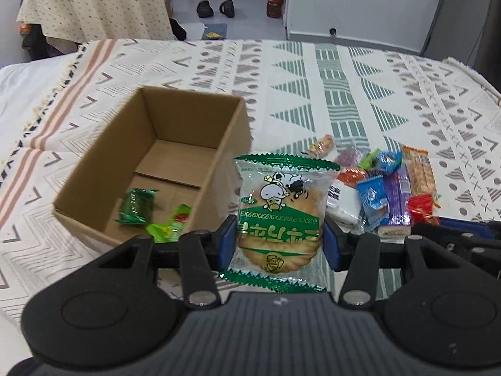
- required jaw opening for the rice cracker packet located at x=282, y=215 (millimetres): 45
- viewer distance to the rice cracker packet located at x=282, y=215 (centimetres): 13.1
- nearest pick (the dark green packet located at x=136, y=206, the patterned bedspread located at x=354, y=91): dark green packet
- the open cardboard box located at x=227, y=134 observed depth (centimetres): 25.3
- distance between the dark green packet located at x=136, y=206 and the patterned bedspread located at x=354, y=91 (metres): 0.421
